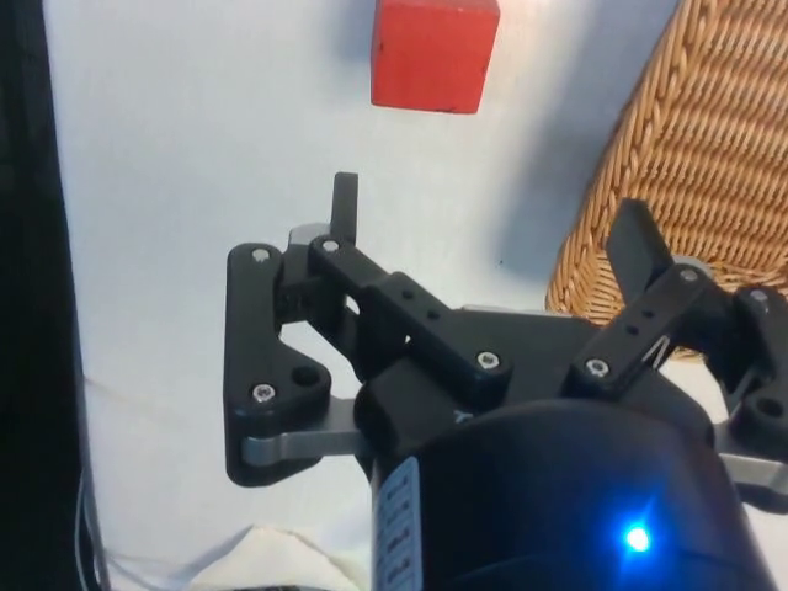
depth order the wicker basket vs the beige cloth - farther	The beige cloth
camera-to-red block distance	32.4cm
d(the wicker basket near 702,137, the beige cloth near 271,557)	52.1cm
